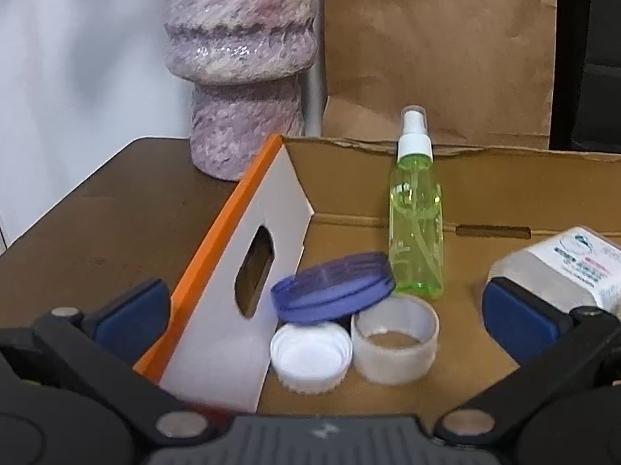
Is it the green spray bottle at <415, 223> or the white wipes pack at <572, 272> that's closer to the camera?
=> The white wipes pack.
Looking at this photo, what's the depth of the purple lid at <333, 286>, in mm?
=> About 243 mm.
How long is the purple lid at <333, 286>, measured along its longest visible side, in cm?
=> About 6.4 cm.
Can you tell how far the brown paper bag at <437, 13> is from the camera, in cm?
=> About 38.7 cm.
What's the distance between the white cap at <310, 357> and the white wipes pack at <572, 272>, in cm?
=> About 14.4 cm.
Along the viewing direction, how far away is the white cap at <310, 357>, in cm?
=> About 22.8 cm.
